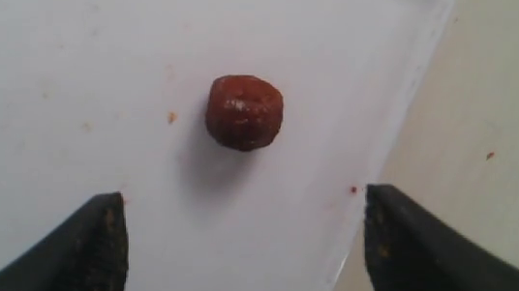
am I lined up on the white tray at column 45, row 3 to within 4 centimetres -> No
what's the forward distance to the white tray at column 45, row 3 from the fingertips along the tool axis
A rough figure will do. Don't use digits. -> Four centimetres
